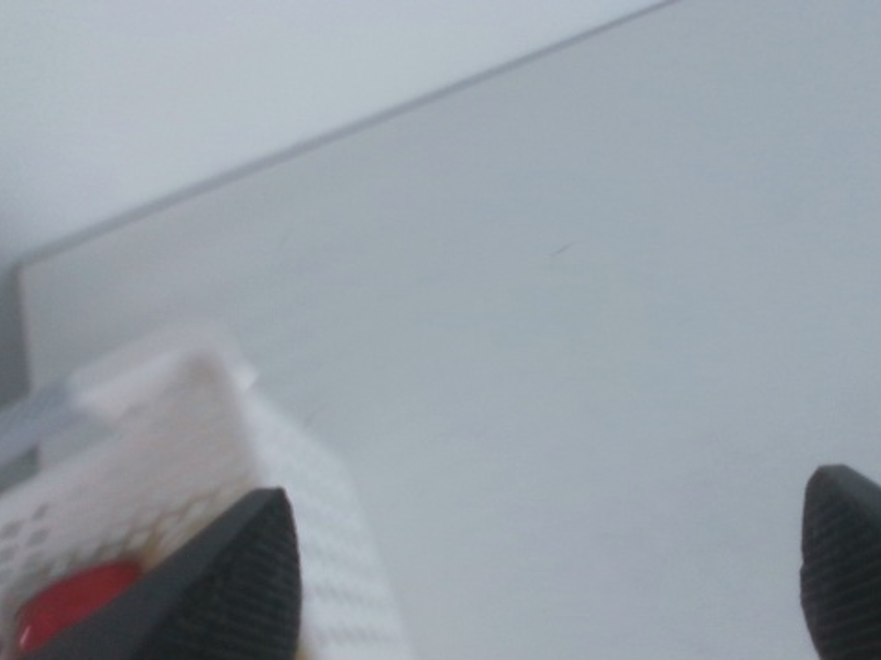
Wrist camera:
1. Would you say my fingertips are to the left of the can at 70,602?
No.
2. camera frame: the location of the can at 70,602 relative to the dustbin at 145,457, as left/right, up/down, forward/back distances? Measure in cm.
5.2 cm left; 6.9 cm down; 4.1 cm forward.
